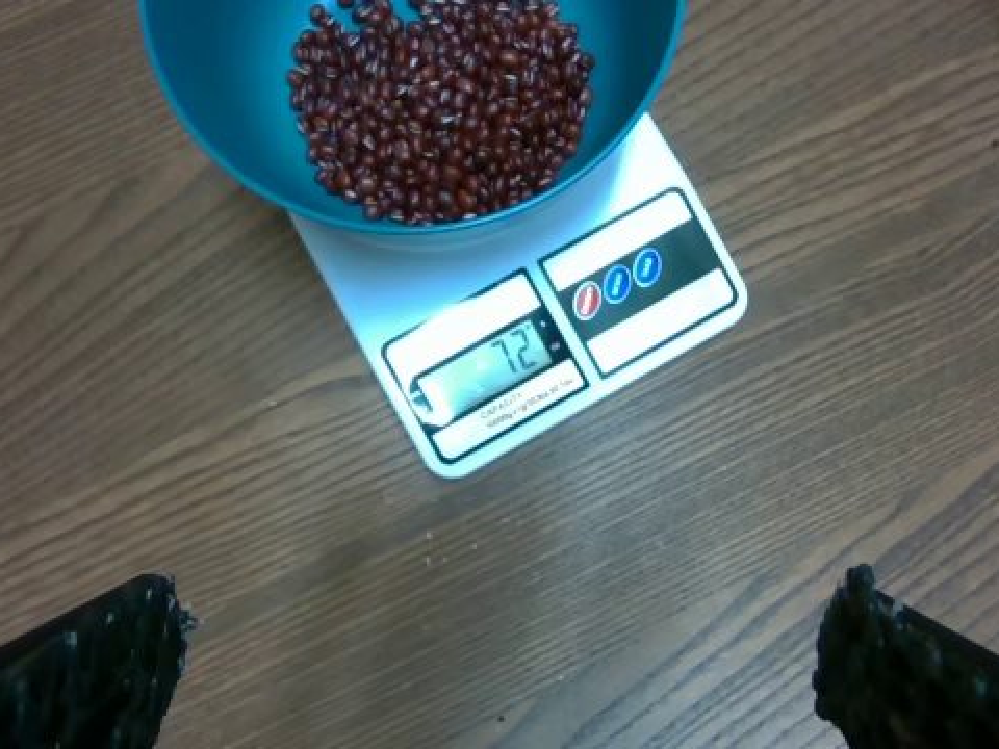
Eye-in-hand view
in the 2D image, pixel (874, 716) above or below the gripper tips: below
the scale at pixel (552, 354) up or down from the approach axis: down
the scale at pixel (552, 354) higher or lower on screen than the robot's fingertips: higher
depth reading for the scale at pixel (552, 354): 27.7 centimeters
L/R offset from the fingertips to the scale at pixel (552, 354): right 1.6 centimeters
